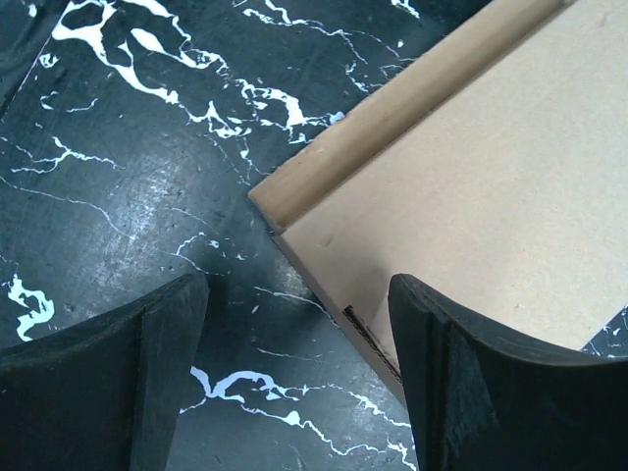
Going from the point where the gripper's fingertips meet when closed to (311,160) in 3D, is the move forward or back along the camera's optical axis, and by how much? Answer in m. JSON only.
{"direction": "forward", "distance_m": 0.022}

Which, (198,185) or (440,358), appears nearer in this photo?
(440,358)

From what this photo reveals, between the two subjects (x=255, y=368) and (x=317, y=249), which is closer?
(x=317, y=249)

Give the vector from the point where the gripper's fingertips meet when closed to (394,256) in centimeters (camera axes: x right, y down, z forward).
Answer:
(4.2, -0.9, 1.2)

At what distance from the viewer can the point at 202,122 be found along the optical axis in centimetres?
17.8

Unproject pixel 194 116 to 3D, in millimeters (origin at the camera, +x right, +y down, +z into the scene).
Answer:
(-55, -57, 177)

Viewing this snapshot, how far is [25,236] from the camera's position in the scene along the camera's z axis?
0.166 metres

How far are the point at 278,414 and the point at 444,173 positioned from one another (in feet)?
0.450

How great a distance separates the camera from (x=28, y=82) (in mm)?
165

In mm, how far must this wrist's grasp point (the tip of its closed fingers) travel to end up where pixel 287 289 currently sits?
39

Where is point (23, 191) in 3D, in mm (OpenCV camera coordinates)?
(-126, -20, 165)

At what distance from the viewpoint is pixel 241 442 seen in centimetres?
18.5

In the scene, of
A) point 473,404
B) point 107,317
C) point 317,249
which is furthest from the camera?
point 317,249

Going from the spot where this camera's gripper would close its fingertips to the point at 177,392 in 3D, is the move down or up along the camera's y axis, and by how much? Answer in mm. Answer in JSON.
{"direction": "down", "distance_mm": 32}

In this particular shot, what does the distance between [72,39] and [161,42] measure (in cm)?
3.7

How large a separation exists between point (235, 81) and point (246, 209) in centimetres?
6.0

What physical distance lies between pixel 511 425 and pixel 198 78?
6.98 inches

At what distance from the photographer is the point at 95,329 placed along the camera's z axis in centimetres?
8.9

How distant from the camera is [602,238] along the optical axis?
180mm

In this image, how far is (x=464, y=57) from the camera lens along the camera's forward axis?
185mm

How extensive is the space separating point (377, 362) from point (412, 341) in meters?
0.060

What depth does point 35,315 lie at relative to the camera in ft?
0.548

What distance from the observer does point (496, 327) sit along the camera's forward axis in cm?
9.0

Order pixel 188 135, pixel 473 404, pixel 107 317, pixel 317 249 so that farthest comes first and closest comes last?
pixel 188 135, pixel 317 249, pixel 107 317, pixel 473 404

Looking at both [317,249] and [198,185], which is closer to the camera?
[317,249]

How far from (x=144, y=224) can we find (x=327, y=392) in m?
0.119

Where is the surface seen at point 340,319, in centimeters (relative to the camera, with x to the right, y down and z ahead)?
(1.1, 3.6, 17.5)
